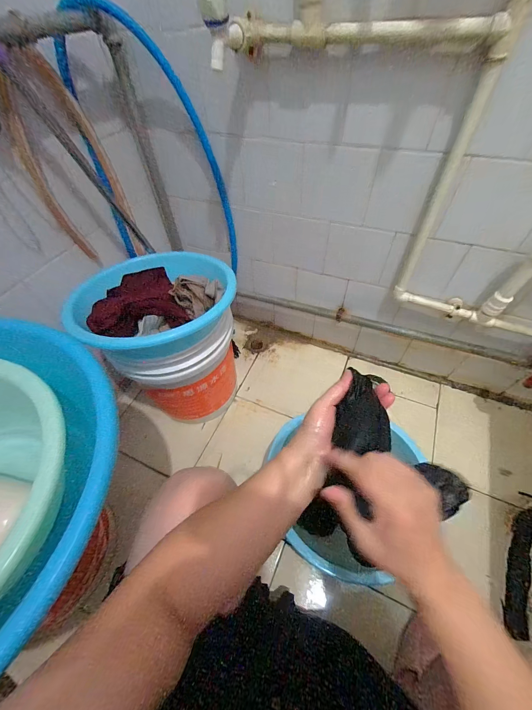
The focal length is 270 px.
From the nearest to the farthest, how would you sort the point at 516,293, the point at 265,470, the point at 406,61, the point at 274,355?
the point at 265,470
the point at 406,61
the point at 516,293
the point at 274,355

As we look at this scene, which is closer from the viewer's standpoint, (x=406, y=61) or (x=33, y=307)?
(x=406, y=61)

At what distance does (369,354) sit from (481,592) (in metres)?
0.637

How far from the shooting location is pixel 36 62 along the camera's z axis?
0.463 metres

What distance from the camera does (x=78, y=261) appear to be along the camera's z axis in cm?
68.5

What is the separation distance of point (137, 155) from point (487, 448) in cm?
121.2

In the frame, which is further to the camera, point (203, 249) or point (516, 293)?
point (203, 249)

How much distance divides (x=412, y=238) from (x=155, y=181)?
2.181 feet

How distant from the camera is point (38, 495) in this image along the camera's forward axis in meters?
0.286

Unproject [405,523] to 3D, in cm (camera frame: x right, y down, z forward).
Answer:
(11.8, 14.3, 23.0)

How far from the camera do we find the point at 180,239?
844 mm

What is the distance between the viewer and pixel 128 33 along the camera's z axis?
0.490m

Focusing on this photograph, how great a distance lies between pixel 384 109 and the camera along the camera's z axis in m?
0.462

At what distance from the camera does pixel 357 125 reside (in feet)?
1.621

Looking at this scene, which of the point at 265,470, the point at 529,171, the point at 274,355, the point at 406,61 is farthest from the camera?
the point at 274,355

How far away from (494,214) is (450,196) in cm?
9.1

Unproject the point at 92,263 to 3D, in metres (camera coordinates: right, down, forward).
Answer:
(-0.457, -0.241, 0.717)

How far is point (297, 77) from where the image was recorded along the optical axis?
1.554ft

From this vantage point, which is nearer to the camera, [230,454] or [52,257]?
[52,257]

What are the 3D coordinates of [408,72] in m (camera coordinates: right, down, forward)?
(0.217, -0.431, 0.415)

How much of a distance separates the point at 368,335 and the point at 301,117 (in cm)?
59.7

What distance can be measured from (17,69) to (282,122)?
0.440 metres

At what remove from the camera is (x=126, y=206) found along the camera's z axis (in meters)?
0.668
